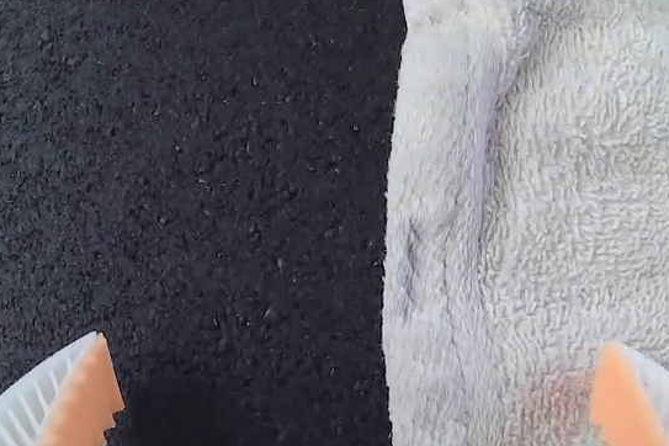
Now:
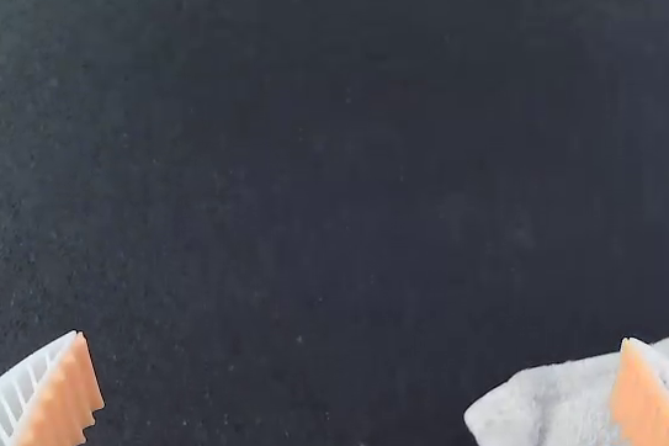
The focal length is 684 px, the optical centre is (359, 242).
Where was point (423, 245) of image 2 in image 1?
out of view
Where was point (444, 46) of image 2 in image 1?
out of view
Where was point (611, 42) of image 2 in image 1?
out of view
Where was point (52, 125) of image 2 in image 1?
[34, 136]
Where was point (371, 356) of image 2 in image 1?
out of view
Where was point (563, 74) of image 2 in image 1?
out of view
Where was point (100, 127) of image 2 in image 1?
[142, 147]
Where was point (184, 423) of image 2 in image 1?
out of view
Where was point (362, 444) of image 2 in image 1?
out of view
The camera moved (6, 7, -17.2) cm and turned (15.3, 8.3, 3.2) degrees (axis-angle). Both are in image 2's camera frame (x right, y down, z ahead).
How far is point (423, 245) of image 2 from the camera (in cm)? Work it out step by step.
Same point in image 1: out of view, so can't triangulate
Depth by eye ≈ 28.1 cm
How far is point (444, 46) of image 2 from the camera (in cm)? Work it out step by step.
Same point in image 1: out of view, so can't triangulate
Depth by eye ≈ 34.3 cm
